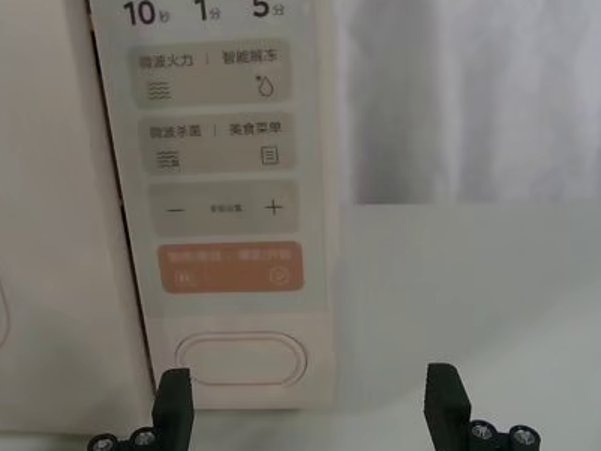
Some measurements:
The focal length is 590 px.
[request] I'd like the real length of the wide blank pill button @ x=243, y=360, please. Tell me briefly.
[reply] Roughly 5.8 cm.
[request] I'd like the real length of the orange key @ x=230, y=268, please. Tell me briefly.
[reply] Roughly 5.9 cm.
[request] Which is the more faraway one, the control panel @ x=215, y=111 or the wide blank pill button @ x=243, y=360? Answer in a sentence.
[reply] The wide blank pill button is farther.
